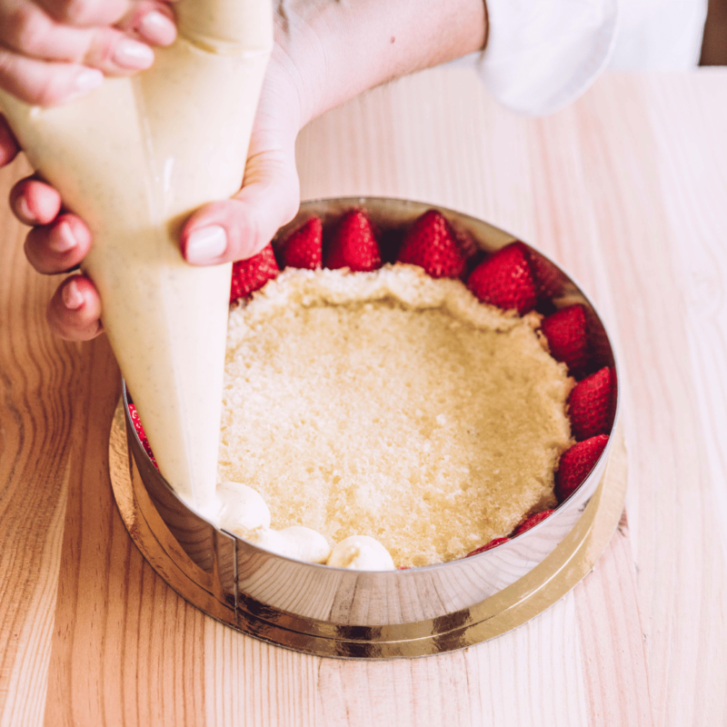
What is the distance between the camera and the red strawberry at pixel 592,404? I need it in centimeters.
Approximately 42.2 cm
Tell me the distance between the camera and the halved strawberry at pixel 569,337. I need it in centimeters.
Approximately 44.3 cm
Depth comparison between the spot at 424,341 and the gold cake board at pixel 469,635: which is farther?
The spot at 424,341
